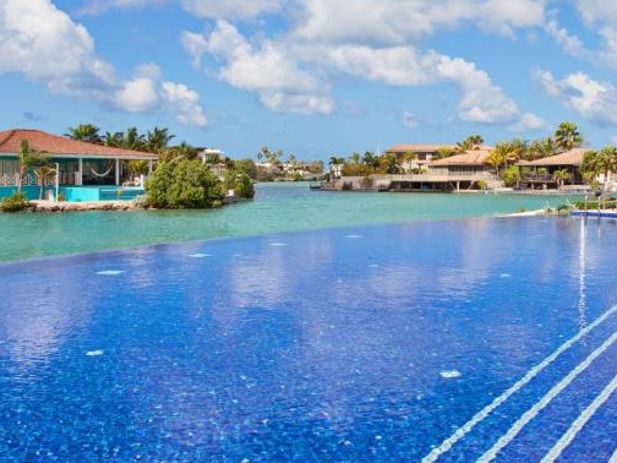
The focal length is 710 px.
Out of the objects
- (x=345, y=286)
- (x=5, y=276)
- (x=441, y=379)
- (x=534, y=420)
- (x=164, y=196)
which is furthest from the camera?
(x=164, y=196)

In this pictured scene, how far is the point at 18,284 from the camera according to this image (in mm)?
9703

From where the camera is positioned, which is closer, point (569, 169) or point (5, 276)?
point (5, 276)

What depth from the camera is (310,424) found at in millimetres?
4109

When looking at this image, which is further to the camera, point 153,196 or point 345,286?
point 153,196

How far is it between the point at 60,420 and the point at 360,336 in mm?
2612

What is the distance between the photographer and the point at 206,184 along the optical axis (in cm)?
4227

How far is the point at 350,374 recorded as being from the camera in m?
5.03

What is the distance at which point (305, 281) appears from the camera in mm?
9239

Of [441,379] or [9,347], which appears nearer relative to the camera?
[441,379]

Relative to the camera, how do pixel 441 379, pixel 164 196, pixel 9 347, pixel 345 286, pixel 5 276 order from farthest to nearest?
pixel 164 196 → pixel 5 276 → pixel 345 286 → pixel 9 347 → pixel 441 379

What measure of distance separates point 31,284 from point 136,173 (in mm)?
46507

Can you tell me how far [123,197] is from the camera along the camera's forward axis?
41.6m

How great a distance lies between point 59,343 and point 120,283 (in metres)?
3.28

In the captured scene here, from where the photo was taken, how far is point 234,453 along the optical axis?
3.73 meters

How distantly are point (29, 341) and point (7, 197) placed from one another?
33.8m

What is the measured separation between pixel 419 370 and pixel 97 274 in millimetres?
6543

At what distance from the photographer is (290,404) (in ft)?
14.6

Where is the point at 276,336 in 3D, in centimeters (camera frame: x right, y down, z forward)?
(-27, 90, 625)

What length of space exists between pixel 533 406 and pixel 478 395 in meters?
0.38

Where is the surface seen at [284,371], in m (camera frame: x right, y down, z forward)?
(-0.16, 0.99, 5.15)

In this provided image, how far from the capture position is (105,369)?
5398 mm

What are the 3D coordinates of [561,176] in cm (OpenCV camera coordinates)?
(2549, -549, 6946)
